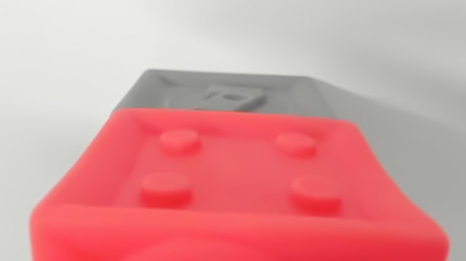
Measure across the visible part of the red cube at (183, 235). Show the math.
True size ≈ 5.4 cm
Edge pixels: (32, 235), (445, 235)
Size in pixels = 445 - 32 = 413 px
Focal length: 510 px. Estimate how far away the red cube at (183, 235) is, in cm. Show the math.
Distance = focal length * true size / size in pixels = 510 * 5.4 / 413 = 6.7 cm
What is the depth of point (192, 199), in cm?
7.3
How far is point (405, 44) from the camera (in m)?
0.16
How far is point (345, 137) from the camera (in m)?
0.10
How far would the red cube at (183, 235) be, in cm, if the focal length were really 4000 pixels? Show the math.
Distance = focal length * true size / size in pixels = 4000 * 5.4 / 413 = 52.3 cm
